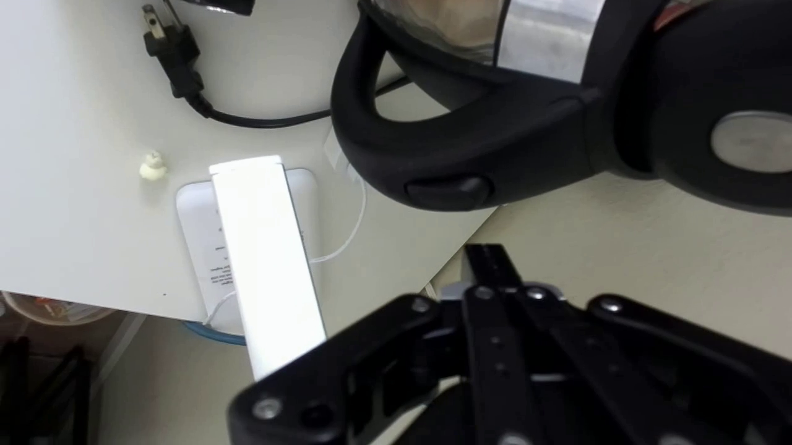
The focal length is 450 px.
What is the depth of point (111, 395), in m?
1.259
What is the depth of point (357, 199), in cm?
42.0
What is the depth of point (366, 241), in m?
0.464
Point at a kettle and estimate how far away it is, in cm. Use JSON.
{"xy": [631, 88], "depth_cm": 16.0}
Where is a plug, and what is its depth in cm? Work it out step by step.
Position in the image: (169, 39)
Edge pixels: (156, 58), (194, 38)
Size in the image = √((194 - 156)² + (58 - 38)²) = 43 px
Actual size ≈ 2.5 cm
Depth = focal length × actual size / size in the image = 450 × 2.5 / 43 = 26.2 cm
